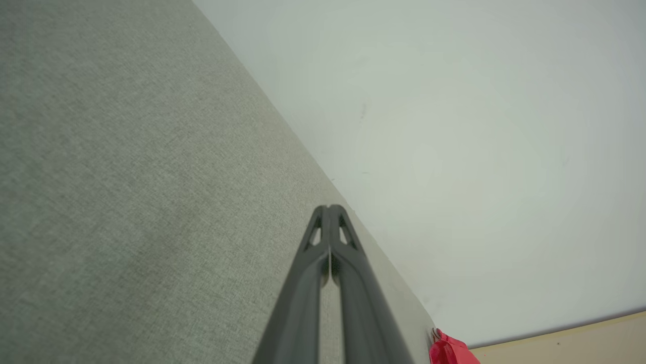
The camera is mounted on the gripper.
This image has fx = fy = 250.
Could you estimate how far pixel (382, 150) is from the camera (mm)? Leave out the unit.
683

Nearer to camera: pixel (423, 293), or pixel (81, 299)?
pixel (81, 299)

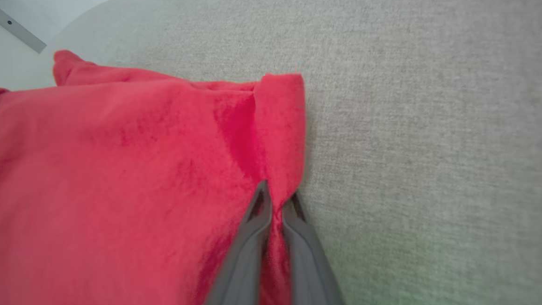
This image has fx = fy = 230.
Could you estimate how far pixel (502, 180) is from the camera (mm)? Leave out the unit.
81

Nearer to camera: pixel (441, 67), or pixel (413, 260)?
pixel (413, 260)

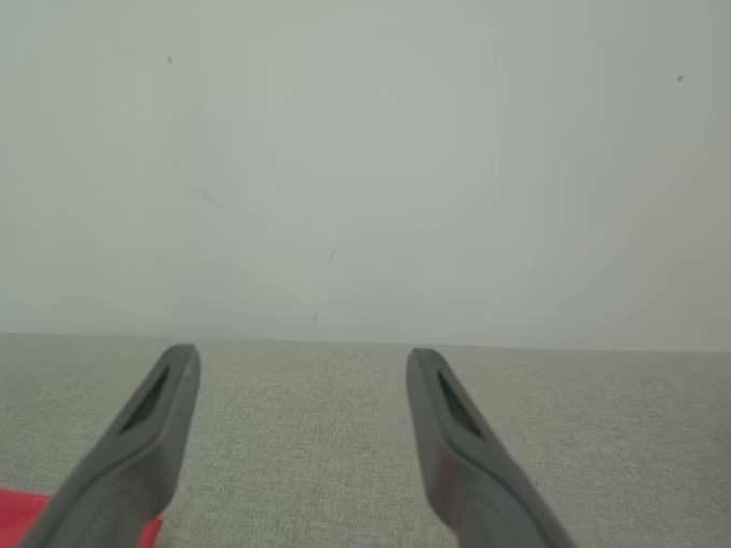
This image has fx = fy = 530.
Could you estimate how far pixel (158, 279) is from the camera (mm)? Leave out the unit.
730

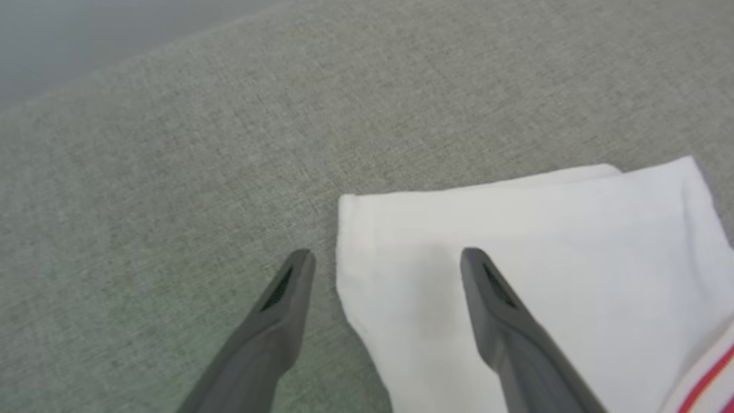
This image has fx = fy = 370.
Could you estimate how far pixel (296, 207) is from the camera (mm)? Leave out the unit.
113

